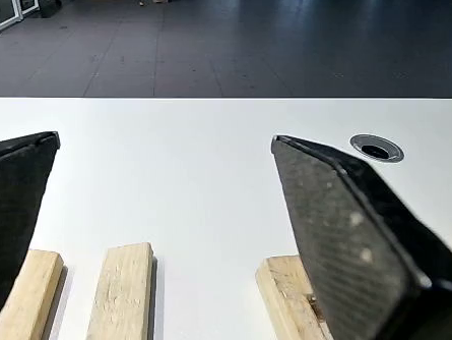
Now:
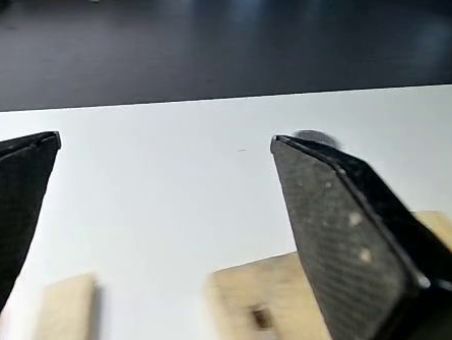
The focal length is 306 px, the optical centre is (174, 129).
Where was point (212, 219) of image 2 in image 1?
[264, 208]
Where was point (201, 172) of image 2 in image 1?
[252, 163]
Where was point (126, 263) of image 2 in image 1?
[178, 239]
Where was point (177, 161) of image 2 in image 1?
[227, 151]
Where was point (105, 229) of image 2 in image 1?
[158, 207]
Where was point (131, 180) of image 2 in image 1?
[182, 165]
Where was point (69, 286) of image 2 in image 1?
[128, 251]
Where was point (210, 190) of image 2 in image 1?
[261, 181]
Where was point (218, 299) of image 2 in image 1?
[274, 280]
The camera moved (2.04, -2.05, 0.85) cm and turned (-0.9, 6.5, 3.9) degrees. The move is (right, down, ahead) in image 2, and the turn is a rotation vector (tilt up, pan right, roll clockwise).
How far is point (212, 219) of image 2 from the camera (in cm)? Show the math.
Same point in image 1: (264, 208)
Lens distortion: small
Without the rotation = (264, 208) rotated by (0.9, -6.5, -3.9) degrees = (232, 196)
Shift in y = 196 - 219 = -23 px
Pixels from centre = 196 - 129 = 67 px
Depth = (focal length * move down - pixels from centre * move ahead) / shift = (306 * (-2.05) - 67 * 0.85) / (-23) = (-627.3 - 56.95) / (-23) = -684.25 / (-23) = 29.8 cm
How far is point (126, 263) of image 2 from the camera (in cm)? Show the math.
Same point in image 1: (178, 239)
Lens distortion: small
Without the rotation = (178, 239) rotated by (0.9, -6.5, -3.9) degrees = (151, 235)
Shift in y = 235 - 263 = -28 px
Pixels from centre = 235 - 129 = 106 px
Depth = (focal length * move down - pixels from centre * move ahead) / shift = (306 * (-2.05) - 106 * 0.85) / (-28) = (-627.3 - 90.1) / (-28) = -717.4 / (-28) = 25.6 cm
